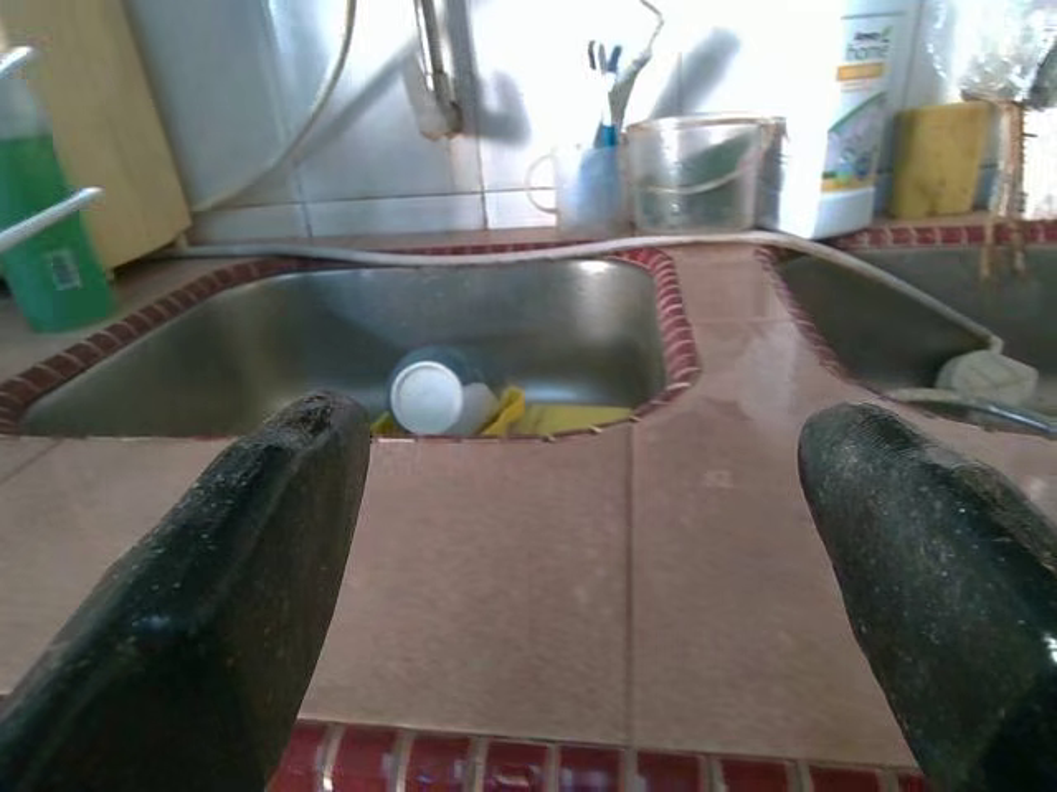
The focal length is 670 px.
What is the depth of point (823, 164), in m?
0.503
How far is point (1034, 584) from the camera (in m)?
0.059
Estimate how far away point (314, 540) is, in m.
0.078
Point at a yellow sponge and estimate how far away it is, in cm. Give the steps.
Pixel: (942, 141)
Edges: (935, 215), (944, 106)
Apparent span = √((944 - 935)² + (215 - 106)²) = 109 px
Actual span ≈ 8.6 cm
Distance from the camera = focal length · actual span / apparent span = 670 · 8.6 / 109 = 52.9 cm
